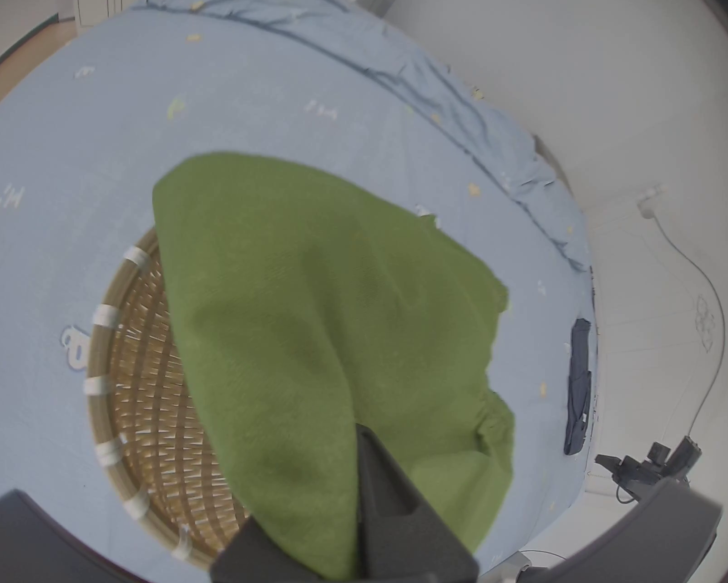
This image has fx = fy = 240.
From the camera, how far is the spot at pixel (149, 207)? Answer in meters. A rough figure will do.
It's about 0.17 meters away.

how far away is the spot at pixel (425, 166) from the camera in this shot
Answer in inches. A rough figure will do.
That's 15 inches.

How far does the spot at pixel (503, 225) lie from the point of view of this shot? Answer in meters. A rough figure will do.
The spot at pixel (503, 225) sits about 0.48 meters away.

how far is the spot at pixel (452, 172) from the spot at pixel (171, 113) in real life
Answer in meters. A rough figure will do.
roughly 0.47 meters

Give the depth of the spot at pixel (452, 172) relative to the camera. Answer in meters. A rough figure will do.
It's roughly 0.43 meters from the lens.

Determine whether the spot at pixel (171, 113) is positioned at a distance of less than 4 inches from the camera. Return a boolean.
false

